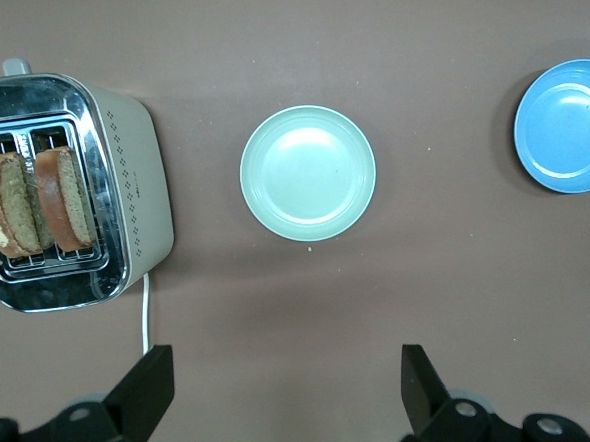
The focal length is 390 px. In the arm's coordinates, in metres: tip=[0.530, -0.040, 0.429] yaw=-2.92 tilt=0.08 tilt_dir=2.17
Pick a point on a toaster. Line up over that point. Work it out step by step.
Toaster: pixel (40, 111)
Where the gripper would land: (298, 201)
Error right in the picture ≈ -0.255 m
Error up in the picture ≈ 0.125 m
Picture right, in the arm's axes = (cos(yaw), sin(yaw)) = (cos(-2.92), sin(-2.92)) = (-0.976, -0.220)
Picture up, in the arm's axes = (-sin(yaw), cos(yaw)) = (0.220, -0.976)
Move = error right × picture right + error up × picture up = -0.255 × (-0.976, -0.220) + 0.125 × (0.220, -0.976) = (0.276, -0.066) m
New position = tip + move = (0.530, -0.040) + (0.276, -0.066) = (0.806, -0.106) m
Length of the move = √(0.276² + (-0.066)²) = 0.284 m
Already lined up (within 0.02 m)? 0.284 ≥ 0.02, so no
